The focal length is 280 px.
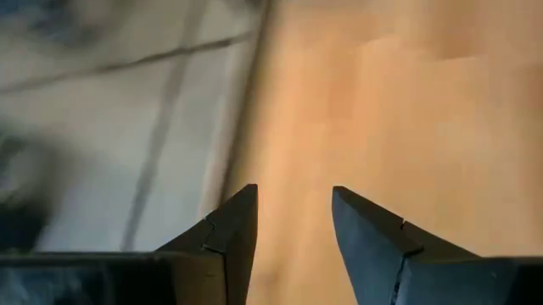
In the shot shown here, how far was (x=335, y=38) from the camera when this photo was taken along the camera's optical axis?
402 millimetres

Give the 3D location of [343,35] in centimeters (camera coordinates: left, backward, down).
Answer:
(-10.1, -39.7, -17.4)

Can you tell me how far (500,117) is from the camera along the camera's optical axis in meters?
0.269

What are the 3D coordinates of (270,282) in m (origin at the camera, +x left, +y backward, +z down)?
(0.004, -0.335, 0.157)

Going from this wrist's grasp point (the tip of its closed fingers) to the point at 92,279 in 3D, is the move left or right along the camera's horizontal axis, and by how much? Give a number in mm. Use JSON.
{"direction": "left", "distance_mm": 33}

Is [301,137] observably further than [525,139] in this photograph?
Yes

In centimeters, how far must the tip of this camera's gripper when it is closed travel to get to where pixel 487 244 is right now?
23.4

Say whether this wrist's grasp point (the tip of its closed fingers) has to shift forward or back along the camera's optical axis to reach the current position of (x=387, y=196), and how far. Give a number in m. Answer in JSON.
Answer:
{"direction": "forward", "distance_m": 0.190}

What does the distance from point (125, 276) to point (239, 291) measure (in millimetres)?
42

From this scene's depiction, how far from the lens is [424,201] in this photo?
0.280 metres

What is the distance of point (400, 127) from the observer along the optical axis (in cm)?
31.5

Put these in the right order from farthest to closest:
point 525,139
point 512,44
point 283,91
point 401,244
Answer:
point 283,91, point 512,44, point 525,139, point 401,244

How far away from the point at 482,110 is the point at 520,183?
3.12 inches

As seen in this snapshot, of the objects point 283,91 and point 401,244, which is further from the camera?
point 283,91

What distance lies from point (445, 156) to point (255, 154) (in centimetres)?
24.1

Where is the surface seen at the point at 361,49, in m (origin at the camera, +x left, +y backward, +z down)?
(-0.121, -0.374, -0.144)

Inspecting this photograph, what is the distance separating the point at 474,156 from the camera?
27.0 centimetres

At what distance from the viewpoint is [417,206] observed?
281 mm

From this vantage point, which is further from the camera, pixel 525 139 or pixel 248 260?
pixel 525 139

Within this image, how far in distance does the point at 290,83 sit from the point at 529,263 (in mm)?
403

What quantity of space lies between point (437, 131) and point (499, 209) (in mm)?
93

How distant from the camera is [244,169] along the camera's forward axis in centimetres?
41.3

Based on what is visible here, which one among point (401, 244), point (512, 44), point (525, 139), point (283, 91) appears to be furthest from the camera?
point (283, 91)

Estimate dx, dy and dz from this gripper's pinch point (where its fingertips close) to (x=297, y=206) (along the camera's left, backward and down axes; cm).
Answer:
(-2.0, -24.0, 4.6)

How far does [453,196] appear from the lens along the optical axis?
0.879ft

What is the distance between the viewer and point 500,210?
24.7cm

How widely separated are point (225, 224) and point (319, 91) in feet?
1.125
